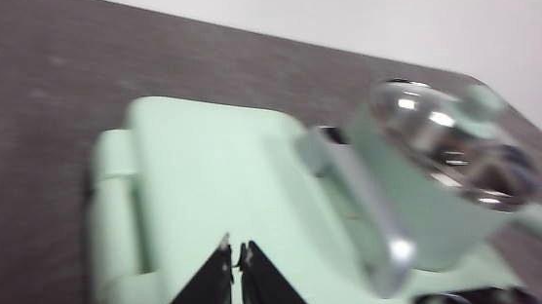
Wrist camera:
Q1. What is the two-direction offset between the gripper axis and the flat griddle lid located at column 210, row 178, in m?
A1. It's 0.020 m to the left and 0.057 m down.

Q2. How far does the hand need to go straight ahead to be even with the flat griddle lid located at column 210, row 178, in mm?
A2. 180 mm or so.

